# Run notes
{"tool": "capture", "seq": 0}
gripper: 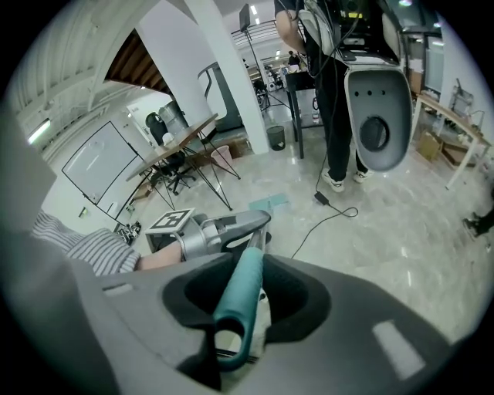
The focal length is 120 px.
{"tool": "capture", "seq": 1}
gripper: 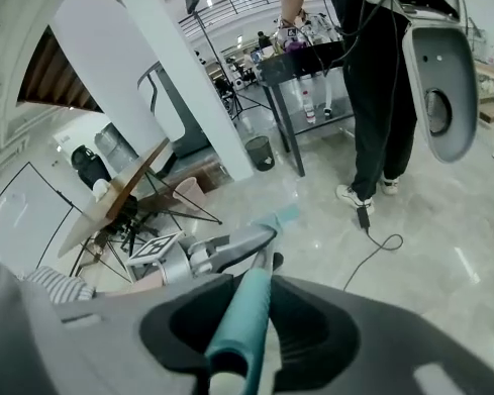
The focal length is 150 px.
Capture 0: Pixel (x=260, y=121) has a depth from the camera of 124.0 cm.
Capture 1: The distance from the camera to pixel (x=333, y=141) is 131.7 cm.
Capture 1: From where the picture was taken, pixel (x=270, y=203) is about 113.4 cm away.
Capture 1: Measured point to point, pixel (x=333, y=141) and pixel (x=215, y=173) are 120.3 cm apart.
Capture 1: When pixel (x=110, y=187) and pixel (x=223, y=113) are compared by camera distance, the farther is pixel (x=223, y=113).
